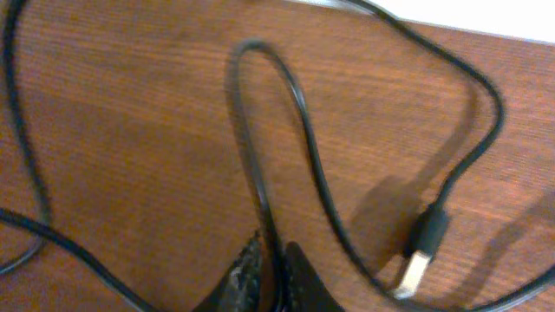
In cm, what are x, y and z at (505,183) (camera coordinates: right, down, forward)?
(8.6, 1.0, 10.6)

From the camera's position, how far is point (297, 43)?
0.130 m

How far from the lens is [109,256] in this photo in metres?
0.102

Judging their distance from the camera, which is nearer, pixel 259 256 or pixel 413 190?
pixel 259 256

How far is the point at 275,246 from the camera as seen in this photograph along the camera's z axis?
0.101 m

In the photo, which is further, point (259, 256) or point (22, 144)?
point (22, 144)

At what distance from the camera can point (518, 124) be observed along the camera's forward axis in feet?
0.373

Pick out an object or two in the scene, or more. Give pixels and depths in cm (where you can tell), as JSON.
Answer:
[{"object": "metal-tipped plug", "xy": [418, 258], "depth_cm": 9.5}, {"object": "lone cable", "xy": [311, 145]}]

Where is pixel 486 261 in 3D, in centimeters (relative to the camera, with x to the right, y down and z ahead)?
(7.3, 3.7, 9.8)

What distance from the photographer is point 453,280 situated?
96mm

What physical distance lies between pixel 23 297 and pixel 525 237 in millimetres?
179

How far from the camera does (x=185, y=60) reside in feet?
0.423

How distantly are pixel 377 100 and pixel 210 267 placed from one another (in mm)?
94

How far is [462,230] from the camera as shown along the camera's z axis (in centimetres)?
10.1

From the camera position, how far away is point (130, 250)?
0.103 m

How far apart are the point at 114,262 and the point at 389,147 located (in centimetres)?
11.2

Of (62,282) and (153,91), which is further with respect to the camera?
(153,91)

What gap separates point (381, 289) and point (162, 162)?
0.094 metres
